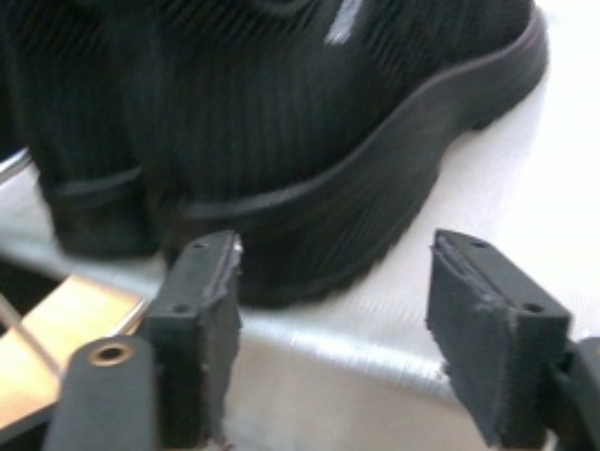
Along the camera's viewing axis, pixel <119, 358> is 7.0 centimetres out.
Pixel <322, 387> lies at roughly 36.2 centimetres from the camera.
Pixel <83, 394> sits 6.2 centimetres from the camera.
